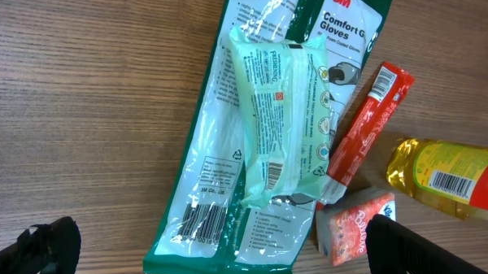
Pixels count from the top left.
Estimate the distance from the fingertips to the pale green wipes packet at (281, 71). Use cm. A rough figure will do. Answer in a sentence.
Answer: It measures 12 centimeters.
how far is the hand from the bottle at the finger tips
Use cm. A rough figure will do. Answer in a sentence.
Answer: The bottle is 23 centimeters away.
